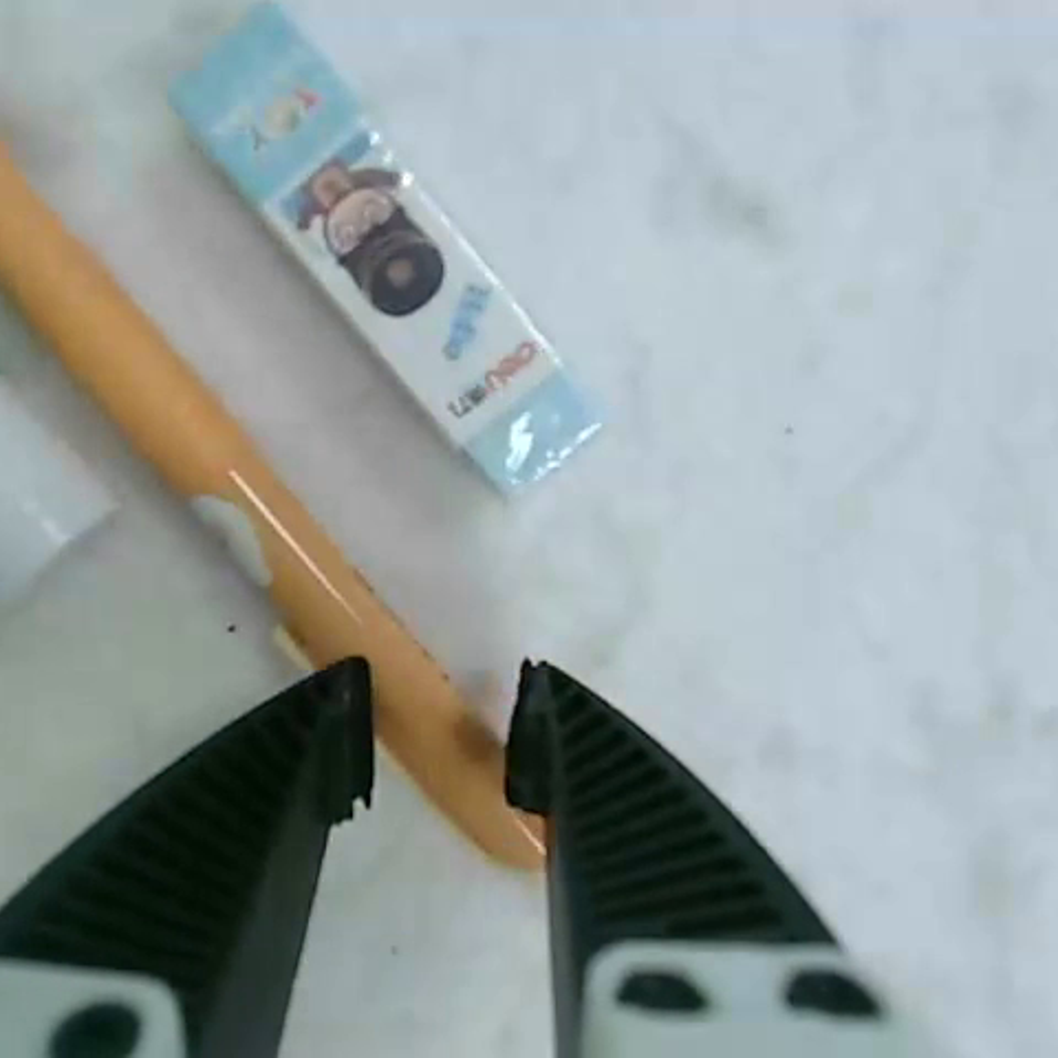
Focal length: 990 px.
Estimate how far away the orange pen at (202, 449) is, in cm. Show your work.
Physical size: about 1.2 cm
Edge pixels: (166, 480), (235, 422)
Size in pixels = sqrt((235 - 166)^2 + (480 - 422)^2) = 90 px
Depth = focal length * physical size / size in pixels = 990 * 1.2 / 90 = 13.2 cm
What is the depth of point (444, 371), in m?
0.127
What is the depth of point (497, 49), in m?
0.129
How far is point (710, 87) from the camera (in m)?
0.130
